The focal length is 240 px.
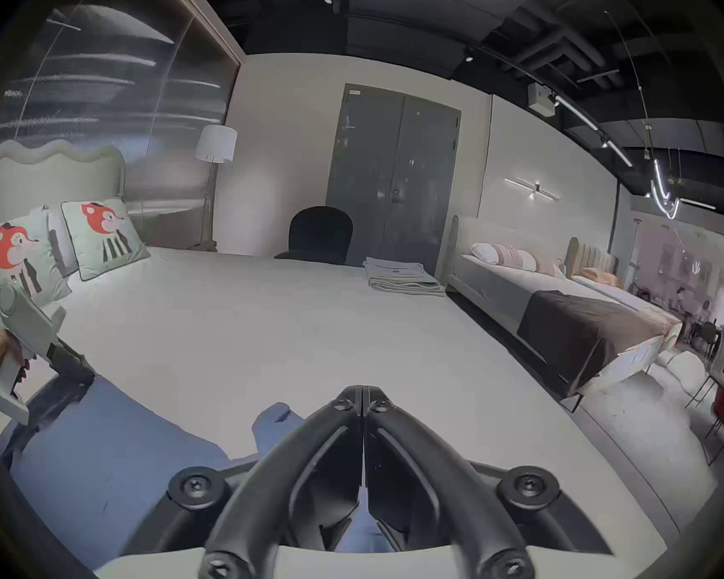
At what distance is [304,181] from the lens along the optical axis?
2.39m

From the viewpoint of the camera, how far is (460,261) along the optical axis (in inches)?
99.24

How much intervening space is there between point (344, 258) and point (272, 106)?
2.07 m

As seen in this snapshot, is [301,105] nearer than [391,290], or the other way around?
[391,290]

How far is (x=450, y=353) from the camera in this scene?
516 mm

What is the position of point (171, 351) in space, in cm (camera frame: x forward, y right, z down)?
(35.2, -36.6, 12.0)

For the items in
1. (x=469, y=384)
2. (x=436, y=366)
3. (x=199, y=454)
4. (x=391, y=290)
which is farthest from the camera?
(x=391, y=290)

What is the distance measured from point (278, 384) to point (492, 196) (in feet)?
10.42

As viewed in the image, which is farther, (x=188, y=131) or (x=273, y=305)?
(x=188, y=131)

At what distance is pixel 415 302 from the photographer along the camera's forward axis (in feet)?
2.66

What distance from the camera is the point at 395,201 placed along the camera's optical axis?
257.6 centimetres

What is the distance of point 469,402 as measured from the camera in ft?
1.19

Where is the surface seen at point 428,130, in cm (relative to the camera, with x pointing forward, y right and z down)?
(231.1, 76.9, -186.1)

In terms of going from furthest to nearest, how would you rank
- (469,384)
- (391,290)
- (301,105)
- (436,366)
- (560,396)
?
1. (301,105)
2. (560,396)
3. (391,290)
4. (436,366)
5. (469,384)

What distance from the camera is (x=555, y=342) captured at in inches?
42.77

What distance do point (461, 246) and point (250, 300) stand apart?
8.085 feet

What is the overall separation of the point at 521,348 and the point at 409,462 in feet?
5.78

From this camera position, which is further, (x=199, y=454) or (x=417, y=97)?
(x=417, y=97)

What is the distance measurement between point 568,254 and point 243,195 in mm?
4784

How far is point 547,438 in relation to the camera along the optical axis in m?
0.27

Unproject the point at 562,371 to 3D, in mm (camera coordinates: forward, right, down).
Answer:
(995, 1142, 478)

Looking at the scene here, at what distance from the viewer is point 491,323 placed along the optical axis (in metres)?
1.80

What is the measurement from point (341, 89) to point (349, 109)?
0.29 m
